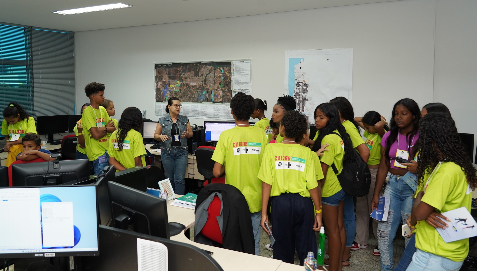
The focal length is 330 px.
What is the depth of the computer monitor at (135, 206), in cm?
159.8
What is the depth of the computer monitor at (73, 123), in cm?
620.3
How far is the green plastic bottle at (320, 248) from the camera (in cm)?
224.2
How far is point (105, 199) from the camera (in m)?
1.875
